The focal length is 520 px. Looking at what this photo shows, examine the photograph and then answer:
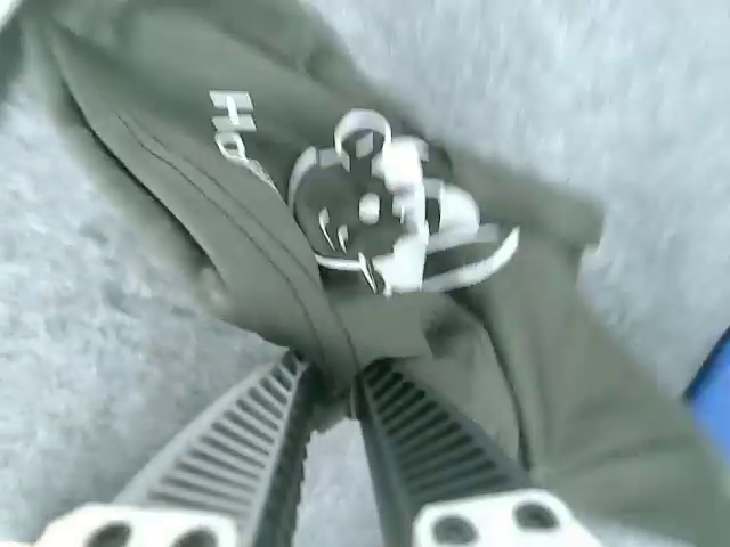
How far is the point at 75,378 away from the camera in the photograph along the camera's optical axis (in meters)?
0.252

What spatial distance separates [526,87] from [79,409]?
0.936 ft

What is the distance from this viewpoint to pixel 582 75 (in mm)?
290

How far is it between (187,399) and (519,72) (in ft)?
0.803

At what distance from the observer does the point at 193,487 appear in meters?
0.082

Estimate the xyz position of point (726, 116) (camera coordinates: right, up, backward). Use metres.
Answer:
(0.229, 0.094, -0.318)

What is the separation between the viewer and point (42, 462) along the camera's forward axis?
0.258 metres

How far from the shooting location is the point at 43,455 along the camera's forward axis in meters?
0.258

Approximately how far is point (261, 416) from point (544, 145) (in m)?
0.252

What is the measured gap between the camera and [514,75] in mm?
280

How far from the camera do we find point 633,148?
12.16 inches

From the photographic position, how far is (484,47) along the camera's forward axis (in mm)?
273

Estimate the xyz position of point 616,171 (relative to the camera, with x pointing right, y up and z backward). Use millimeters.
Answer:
(156, 58, -310)

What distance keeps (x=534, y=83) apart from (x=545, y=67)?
10mm

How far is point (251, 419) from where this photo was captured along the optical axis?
0.322 feet

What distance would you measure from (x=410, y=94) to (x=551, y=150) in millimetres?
90

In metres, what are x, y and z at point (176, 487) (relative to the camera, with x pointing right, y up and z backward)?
(-0.028, -0.034, -0.081)
